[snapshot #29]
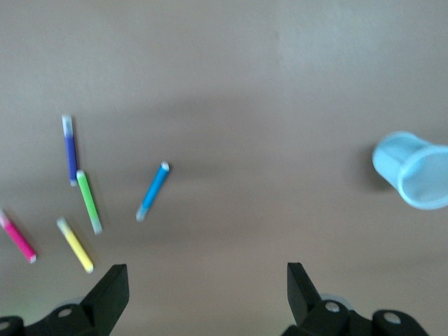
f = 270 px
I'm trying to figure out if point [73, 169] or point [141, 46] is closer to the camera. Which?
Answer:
point [141, 46]
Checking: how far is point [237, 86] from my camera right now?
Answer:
0.449 m
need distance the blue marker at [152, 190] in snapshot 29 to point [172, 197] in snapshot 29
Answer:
0.039 m
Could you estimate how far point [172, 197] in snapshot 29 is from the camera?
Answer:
0.530 m
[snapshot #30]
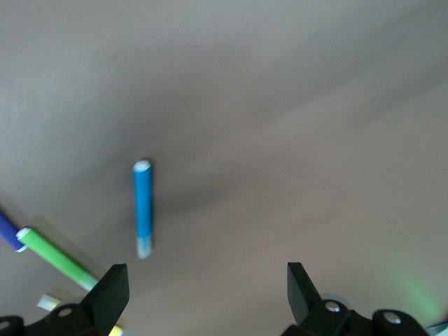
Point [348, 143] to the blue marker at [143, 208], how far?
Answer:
0.234 m
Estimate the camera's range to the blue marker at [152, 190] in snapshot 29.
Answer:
0.517 m
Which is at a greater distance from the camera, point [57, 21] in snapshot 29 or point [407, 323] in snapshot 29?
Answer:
point [57, 21] in snapshot 29
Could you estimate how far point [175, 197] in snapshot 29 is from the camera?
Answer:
0.529 m
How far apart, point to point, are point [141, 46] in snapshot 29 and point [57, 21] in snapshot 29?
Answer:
0.145 m
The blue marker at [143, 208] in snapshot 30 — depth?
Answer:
0.302 m
